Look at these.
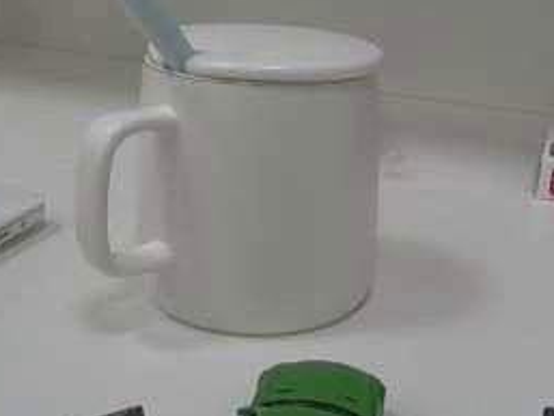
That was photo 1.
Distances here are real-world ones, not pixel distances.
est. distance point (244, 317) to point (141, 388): 4.6 cm
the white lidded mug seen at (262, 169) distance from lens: 27.4 cm
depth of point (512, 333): 30.6 cm
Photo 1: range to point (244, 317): 29.2 cm
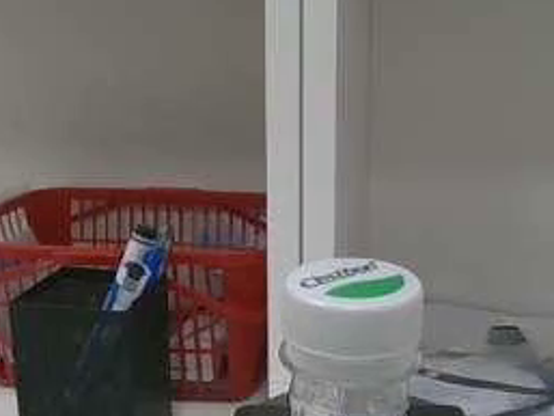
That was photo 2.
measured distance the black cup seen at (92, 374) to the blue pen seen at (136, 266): 6.8 cm
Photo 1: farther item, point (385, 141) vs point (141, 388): point (385, 141)
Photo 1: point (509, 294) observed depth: 33.4 cm
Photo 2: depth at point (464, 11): 65.5 cm
